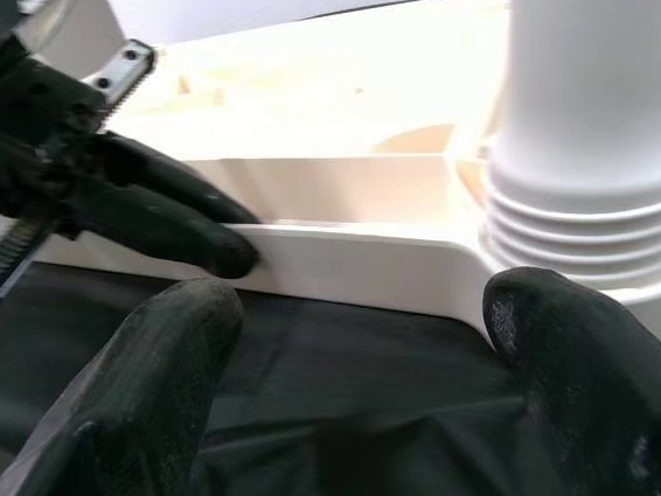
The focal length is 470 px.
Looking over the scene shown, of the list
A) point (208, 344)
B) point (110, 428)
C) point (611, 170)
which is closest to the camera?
point (110, 428)

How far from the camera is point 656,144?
0.382 feet

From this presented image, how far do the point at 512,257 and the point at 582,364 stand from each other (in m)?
0.079

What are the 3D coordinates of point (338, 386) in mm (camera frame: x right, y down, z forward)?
(3, 54, 183)

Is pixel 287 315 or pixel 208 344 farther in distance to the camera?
pixel 287 315

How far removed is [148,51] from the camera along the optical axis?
194 millimetres

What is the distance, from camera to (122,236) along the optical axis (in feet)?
0.574

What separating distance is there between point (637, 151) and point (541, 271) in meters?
0.053

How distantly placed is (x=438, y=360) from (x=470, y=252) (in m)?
0.047

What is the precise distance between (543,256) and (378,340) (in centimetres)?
8.1

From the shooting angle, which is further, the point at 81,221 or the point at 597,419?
the point at 81,221

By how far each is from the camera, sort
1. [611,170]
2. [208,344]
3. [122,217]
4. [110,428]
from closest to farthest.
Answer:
[110,428] → [208,344] → [611,170] → [122,217]

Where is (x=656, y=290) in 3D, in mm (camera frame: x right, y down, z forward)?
(91, 12, 131)

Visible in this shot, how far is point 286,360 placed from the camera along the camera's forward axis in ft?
0.652

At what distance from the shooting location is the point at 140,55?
0.191 m

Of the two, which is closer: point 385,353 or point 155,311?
point 155,311

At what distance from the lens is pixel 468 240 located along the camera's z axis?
160 millimetres

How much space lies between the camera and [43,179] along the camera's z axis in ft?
0.546

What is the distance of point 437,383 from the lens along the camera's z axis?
17.4cm

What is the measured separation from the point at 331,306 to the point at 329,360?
0.029m

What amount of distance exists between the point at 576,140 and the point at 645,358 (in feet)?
0.245

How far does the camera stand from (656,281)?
0.430 feet

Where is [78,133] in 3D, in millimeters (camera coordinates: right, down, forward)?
(-89, -41, 165)
